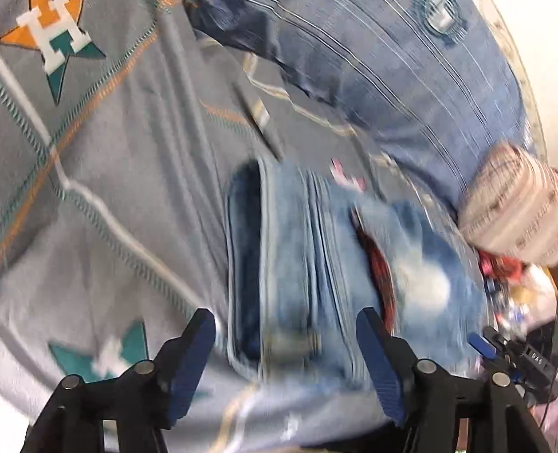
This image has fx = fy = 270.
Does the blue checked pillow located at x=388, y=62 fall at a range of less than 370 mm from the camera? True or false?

False

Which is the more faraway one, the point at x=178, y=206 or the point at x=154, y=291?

The point at x=178, y=206

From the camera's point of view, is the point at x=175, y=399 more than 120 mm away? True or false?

False

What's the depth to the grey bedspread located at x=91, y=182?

Roughly 154 mm

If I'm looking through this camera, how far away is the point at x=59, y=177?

Roughly 136 mm

